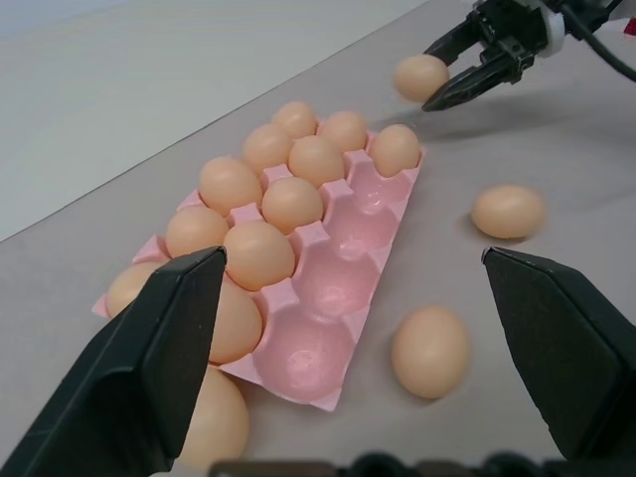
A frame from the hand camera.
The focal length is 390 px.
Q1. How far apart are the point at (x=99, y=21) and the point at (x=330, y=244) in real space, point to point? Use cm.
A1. 55.8cm

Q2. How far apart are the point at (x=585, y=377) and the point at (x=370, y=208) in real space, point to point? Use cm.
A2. 21.2cm

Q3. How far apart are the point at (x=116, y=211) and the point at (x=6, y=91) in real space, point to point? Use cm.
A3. 26.1cm

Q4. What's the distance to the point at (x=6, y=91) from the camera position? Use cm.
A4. 41.5cm

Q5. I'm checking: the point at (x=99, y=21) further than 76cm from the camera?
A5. no

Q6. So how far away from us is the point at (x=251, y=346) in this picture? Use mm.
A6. 192mm

